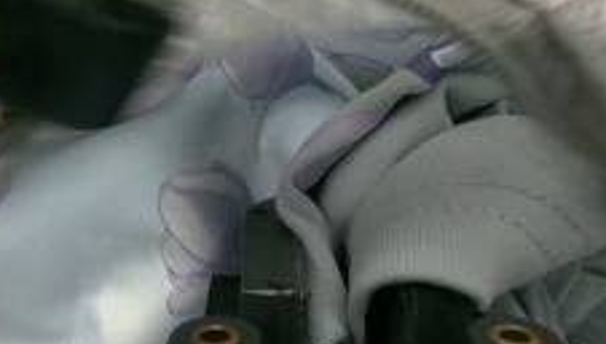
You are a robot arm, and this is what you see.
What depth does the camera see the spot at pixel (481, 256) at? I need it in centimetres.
8.5 centimetres.
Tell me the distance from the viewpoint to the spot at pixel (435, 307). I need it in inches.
3.2 inches.
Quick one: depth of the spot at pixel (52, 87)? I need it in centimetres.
8.1 centimetres.
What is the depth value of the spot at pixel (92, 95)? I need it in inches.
3.2 inches.
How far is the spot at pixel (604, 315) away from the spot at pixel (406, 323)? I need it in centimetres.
7.8 centimetres.
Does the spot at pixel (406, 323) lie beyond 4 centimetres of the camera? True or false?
True.
